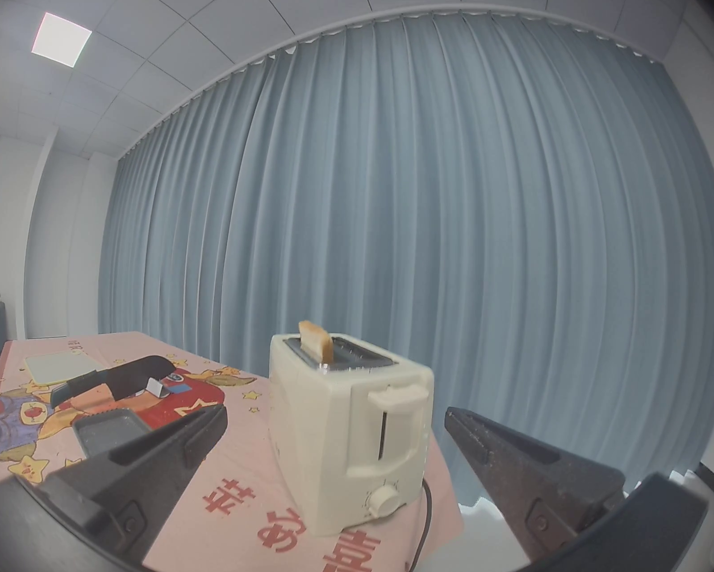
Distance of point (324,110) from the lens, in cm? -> 111.3 centimeters
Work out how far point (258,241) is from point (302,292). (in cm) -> 38.7 centimeters
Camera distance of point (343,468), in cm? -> 15.3 centimeters
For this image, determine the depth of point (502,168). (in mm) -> 829 millimeters
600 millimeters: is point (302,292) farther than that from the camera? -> Yep
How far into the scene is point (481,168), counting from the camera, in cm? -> 86.1 centimeters
